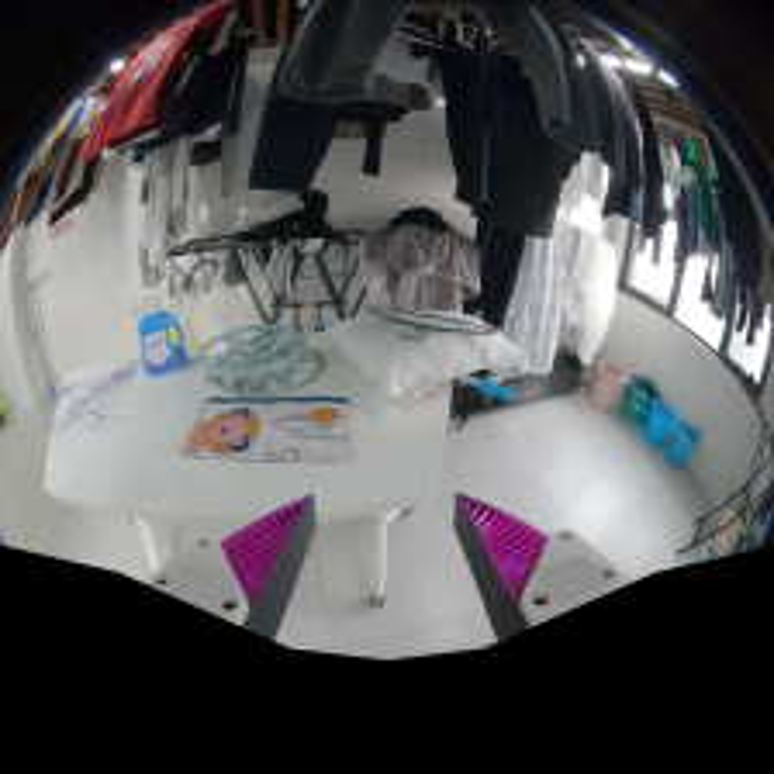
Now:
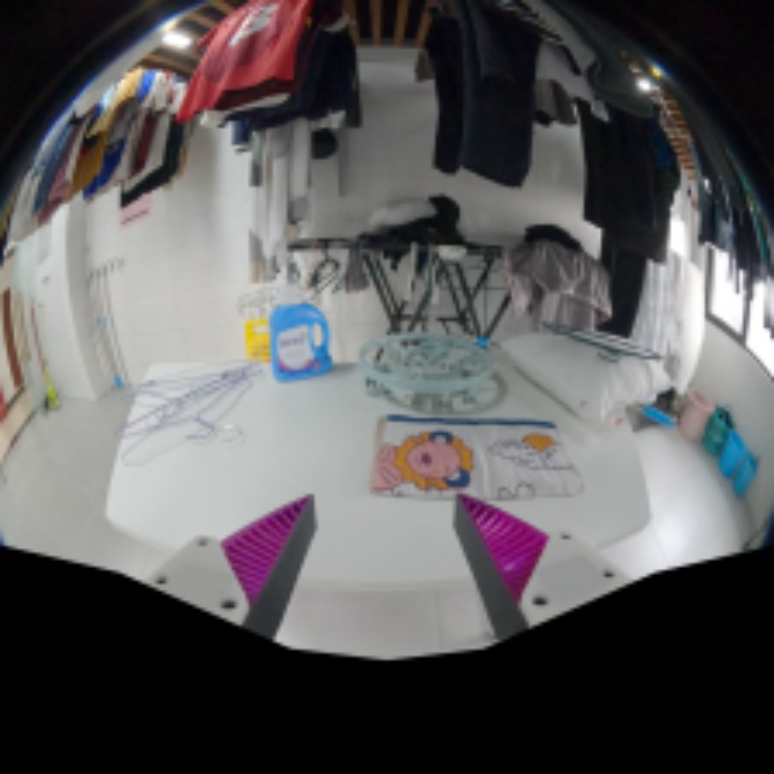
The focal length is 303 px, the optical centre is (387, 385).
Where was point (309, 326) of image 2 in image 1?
[166, 330]
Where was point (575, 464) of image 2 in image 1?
[351, 435]
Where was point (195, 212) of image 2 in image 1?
[107, 222]
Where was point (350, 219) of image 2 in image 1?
[233, 217]
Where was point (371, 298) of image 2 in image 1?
[254, 289]
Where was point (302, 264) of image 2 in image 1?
[183, 267]
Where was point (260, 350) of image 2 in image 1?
hidden
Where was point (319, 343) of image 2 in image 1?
[176, 343]
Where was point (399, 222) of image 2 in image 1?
[270, 219]
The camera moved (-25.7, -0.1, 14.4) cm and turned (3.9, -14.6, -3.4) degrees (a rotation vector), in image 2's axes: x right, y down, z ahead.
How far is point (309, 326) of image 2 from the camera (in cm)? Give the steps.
In image 1: (166, 330)
Lens distortion: too large to triangulate
Depth ≈ 70.1 cm
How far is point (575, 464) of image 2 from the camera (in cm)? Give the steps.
In image 1: (351, 435)
Lens distortion: too large to triangulate
Depth ≈ 45.3 cm
